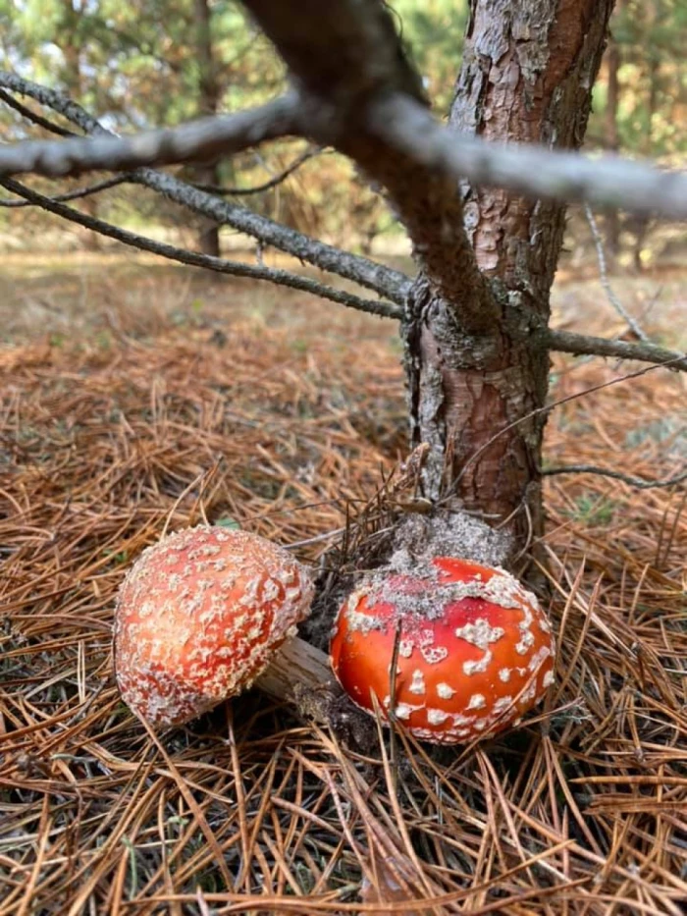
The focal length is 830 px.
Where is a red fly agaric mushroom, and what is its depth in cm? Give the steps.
Pixel: (444, 649)
Edges: (334, 635), (552, 663)
Size in the image = √((552 − 334)² + (663 − 635)²) = 220 px
True size ≈ 8.5 cm
Depth = focal length × true size / size in the image = 830 × 8.5 / 220 = 32.1 cm
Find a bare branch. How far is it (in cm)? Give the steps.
Pixel: (607, 282)
Edges: (585, 204), (646, 343)
Size in the image = √((646 − 585)² + (343 − 204)²) = 152 px
True size ≈ 7.9 cm
Depth = focal length × true size / size in the image = 830 × 7.9 / 152 = 43.1 cm
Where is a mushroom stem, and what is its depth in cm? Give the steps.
Pixel: (297, 673)
Edges: (255, 679), (331, 667)
Size in the image = √((331 − 255)² + (679 − 667)²) = 77 px
True size ≈ 3.2 cm
Depth = focal length × true size / size in the image = 830 × 3.2 / 77 = 34.5 cm
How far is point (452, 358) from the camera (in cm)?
36.3
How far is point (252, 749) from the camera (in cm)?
34.1
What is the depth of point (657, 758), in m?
0.327
